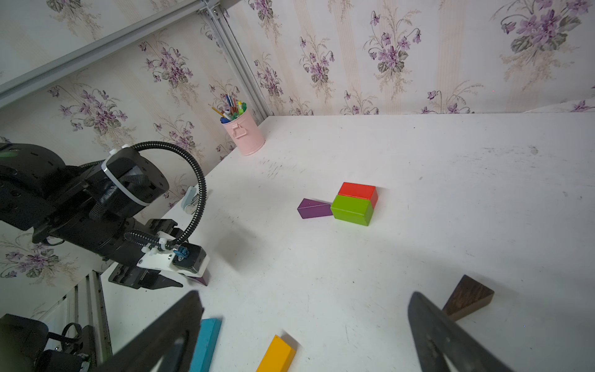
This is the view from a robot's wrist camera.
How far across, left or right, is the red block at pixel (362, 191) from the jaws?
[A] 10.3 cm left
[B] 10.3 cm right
B
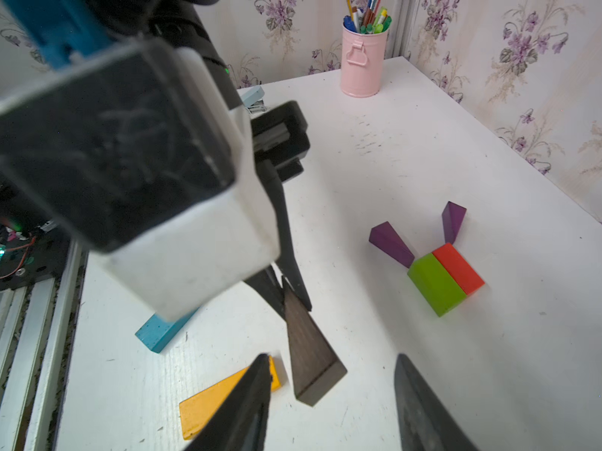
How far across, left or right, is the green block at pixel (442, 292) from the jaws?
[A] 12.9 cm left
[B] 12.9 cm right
B
